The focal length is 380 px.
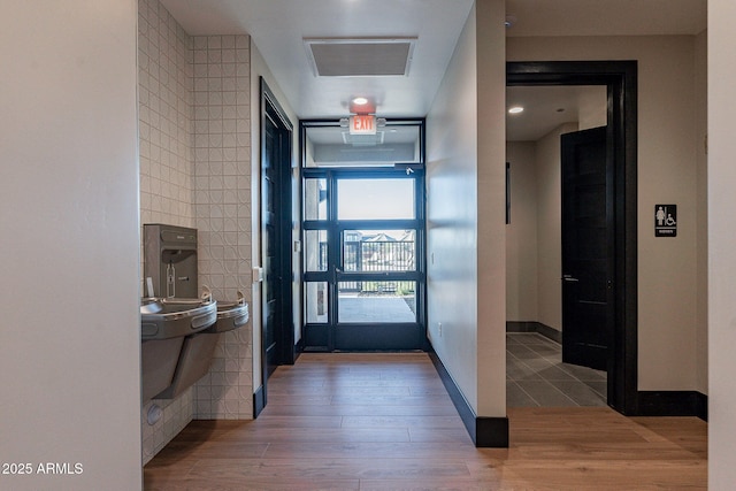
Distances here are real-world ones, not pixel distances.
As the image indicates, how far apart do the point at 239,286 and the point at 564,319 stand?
327cm

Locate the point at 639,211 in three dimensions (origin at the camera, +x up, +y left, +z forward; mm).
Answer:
(246, -1942, 2711)

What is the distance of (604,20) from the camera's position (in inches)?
98.3

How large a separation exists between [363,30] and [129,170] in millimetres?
2230

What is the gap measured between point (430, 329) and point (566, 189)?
2.10 m

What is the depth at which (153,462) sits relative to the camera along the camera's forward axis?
2139 mm

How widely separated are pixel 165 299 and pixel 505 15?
2.68 metres

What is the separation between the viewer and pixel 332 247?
4488mm

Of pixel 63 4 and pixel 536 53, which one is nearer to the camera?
pixel 63 4

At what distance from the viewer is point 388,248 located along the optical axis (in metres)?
4.54

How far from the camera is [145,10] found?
216 cm

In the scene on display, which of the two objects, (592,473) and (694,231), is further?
(694,231)

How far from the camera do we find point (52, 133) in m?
0.67

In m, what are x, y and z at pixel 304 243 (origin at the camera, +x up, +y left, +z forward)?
(0.03, 0.76, 4.52)

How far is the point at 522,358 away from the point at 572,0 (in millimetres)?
3337

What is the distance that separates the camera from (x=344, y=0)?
2295 mm

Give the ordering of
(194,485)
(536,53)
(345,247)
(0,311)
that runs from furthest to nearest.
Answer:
(345,247)
(536,53)
(194,485)
(0,311)

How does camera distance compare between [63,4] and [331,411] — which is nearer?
[63,4]

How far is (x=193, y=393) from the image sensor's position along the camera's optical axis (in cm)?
267

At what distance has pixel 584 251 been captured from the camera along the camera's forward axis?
386cm

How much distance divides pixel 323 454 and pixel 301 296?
2397mm

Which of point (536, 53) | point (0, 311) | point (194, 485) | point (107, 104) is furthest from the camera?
point (536, 53)

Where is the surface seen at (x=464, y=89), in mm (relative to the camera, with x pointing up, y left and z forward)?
(1062, -652, 2578)
